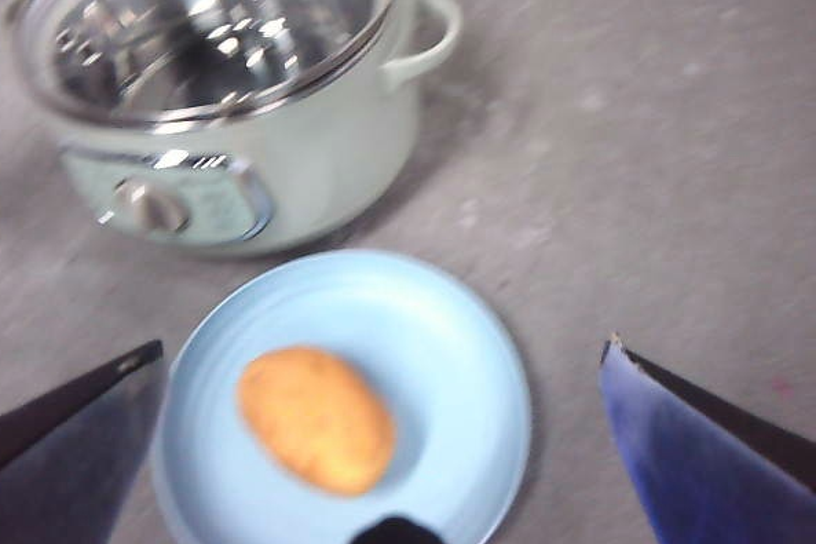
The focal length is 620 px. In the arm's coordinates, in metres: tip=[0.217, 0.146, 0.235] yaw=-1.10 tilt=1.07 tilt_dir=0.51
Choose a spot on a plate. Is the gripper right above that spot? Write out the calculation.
Plate: pixel (457, 365)
Going straight down, the gripper lands: below the image
Offset right in the image: about 0.030 m
Offset up in the image: about 0.110 m
Image right, in the arm's axes = (cos(yaw), sin(yaw)) = (cos(-1.10), sin(-1.10)) = (0.454, -0.891)
Image up, in the arm's axes = (-sin(yaw), cos(yaw)) = (0.891, 0.454)
Move = offset right * image right + offset up * image up = 0.030 * (0.454, -0.891) + 0.110 * (0.891, 0.454) = (0.112, 0.023) m
Goal = tip + move = (0.217, 0.146) + (0.112, 0.023) = (0.329, 0.169) m
Length of the move = sqrt(0.112^2 + 0.023^2) = 0.114 m
Lined up (within 0.02 m)? 0.114 >= 0.02, so no
